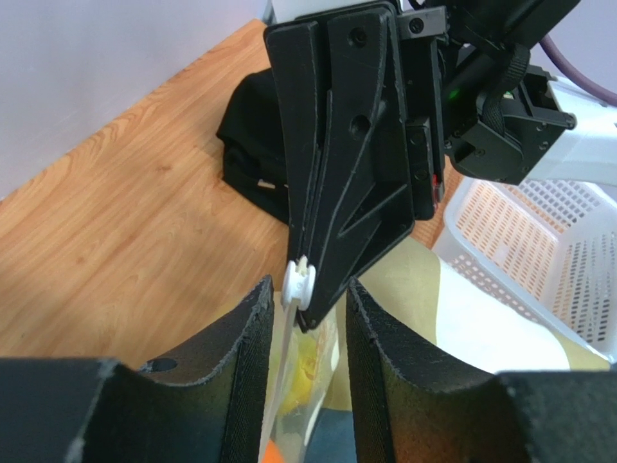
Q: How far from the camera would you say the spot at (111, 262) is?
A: 416 mm.
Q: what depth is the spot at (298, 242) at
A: 167 mm.
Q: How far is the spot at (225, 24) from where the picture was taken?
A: 656 mm.
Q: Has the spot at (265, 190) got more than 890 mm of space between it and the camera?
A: No.
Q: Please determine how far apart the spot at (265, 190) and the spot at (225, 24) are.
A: 318 mm.
